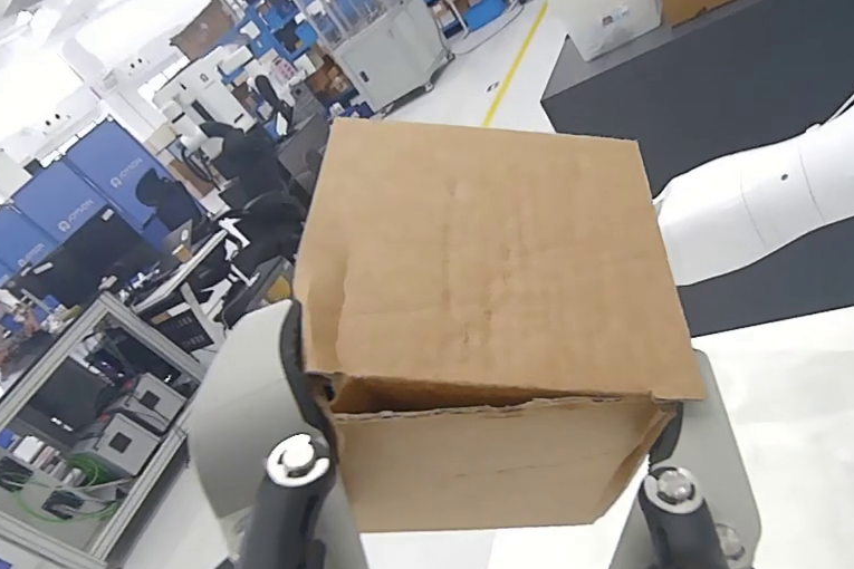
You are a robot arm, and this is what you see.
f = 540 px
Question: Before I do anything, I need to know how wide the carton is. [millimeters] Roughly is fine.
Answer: 78

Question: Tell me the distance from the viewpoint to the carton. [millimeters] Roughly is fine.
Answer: 106

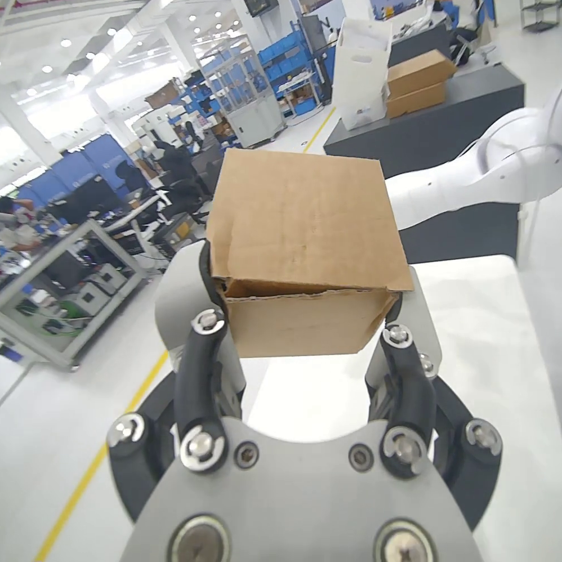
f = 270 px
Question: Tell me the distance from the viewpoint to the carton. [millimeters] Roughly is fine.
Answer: 111

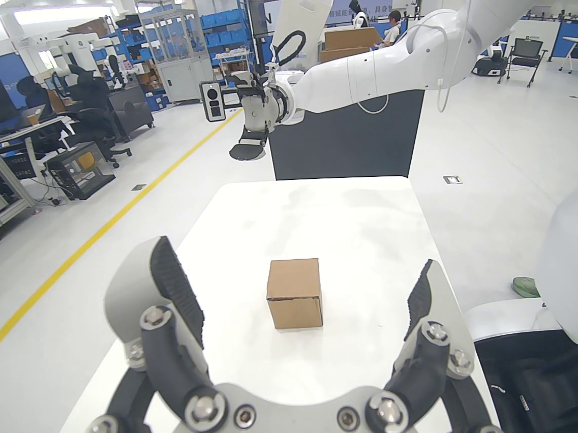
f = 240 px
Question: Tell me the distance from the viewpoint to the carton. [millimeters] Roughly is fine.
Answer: 356

